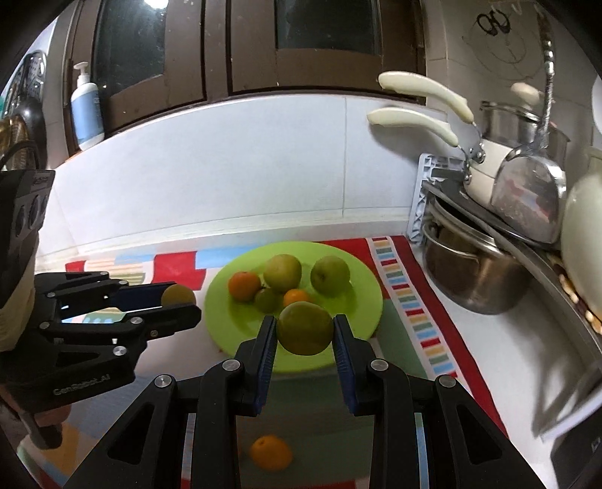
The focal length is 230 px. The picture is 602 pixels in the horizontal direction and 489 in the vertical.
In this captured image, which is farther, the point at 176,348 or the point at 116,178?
the point at 116,178

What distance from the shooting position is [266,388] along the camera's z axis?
0.254ft

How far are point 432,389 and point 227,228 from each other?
361 mm

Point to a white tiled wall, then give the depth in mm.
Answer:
(226,165), 311 mm

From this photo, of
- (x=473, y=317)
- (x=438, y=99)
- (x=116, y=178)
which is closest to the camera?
(x=438, y=99)

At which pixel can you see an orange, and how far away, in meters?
(271, 452), 0.123 meters

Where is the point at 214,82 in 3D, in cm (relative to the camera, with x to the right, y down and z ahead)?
(-14.8, -29.1, 28.0)

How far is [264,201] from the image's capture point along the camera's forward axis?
1.160ft

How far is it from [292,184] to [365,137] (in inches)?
5.30

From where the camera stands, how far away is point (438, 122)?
22.2cm

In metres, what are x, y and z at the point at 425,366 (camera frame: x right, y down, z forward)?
(0.129, 0.115, 0.203)

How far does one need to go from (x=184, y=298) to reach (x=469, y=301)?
1.071ft

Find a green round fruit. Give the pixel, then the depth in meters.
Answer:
(305, 328), 0.107 meters

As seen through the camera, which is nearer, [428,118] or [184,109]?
[428,118]

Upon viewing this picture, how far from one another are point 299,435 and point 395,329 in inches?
6.27

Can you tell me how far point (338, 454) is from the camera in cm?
14.0

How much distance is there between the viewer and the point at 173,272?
337 millimetres

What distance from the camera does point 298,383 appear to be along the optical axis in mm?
201

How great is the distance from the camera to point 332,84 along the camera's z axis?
30.6 cm

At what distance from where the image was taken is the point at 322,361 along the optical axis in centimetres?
20.4

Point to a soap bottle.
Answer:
[87,109]
